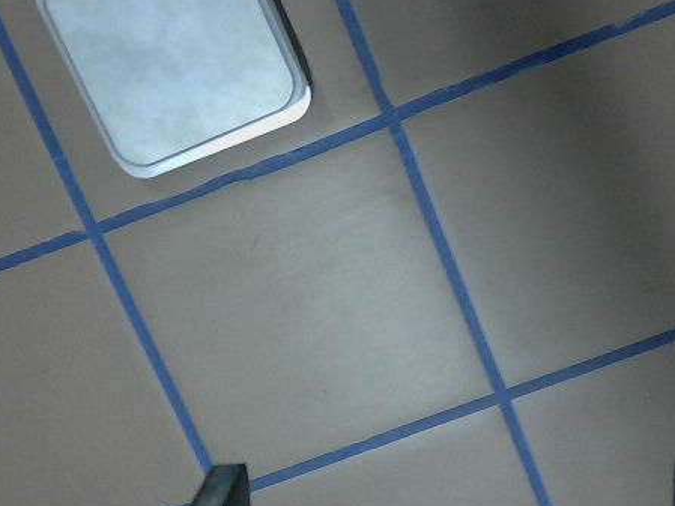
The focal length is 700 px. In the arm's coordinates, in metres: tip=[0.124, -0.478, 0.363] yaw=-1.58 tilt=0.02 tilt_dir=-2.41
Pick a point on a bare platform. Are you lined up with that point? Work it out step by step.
Bare platform: at (166, 30)
Where the gripper would land: (415, 239)
Gap right in the picture ~ -0.164 m
Gap up in the picture ~ 0.151 m
Picture right, in the arm's axes = (cos(yaw), sin(yaw)) = (cos(-1.58), sin(-1.58)) = (-0.009, -1.000)
Picture up, in the arm's axes = (-sin(yaw), cos(yaw)) = (1.000, -0.009)
Move = gap right * picture right + gap up * picture up = -0.164 * (-0.009, -1.000) + 0.151 * (1.000, -0.009) = (0.152, 0.163) m
Goal = tip + move = (0.124, -0.478) + (0.152, 0.163) = (0.276, -0.315) m
Length of the move = sqrt(0.152**2 + 0.163**2) = 0.223 m
Lined up (within 0.02 m)? 0.223 >= 0.02, so no
